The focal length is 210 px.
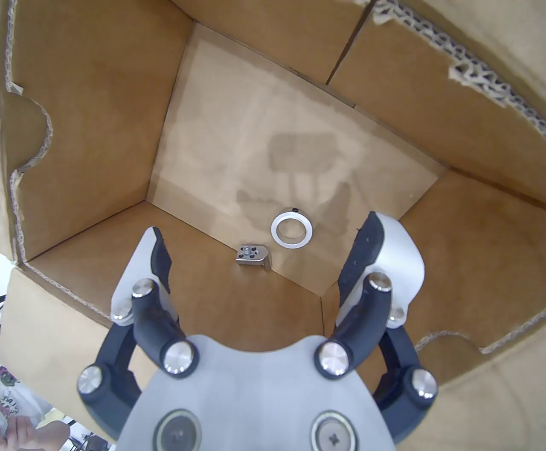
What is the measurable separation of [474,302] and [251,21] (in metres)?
0.226

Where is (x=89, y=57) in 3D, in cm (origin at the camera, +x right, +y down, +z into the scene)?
(-11.4, -10.9, 12.4)

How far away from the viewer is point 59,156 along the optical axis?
14.3 centimetres

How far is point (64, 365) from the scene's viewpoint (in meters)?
0.165

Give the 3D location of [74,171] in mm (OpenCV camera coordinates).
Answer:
(-154, -41, 161)

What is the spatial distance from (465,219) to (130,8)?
293 mm

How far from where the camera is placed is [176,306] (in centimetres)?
19.4

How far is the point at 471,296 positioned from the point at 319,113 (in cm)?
19.1

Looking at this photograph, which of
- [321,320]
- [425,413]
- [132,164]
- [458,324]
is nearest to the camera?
[425,413]

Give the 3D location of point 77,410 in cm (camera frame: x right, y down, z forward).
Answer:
(-17.0, 17.4, 17.1)

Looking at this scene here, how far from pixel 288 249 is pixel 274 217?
4.9 cm

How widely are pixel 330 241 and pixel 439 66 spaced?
0.211 meters

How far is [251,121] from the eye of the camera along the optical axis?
215mm

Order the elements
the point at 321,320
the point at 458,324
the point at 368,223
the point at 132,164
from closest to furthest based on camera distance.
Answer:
the point at 368,223 < the point at 458,324 < the point at 132,164 < the point at 321,320

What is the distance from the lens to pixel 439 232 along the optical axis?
16.9 centimetres

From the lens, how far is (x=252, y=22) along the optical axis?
0.121 m

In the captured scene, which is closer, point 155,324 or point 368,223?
point 155,324

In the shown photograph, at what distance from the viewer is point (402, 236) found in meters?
0.080

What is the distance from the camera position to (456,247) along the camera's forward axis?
0.147m

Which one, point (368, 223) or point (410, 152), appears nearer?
point (368, 223)

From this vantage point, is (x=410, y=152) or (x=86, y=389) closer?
(x=86, y=389)

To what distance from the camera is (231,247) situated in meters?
0.289

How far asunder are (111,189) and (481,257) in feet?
1.069
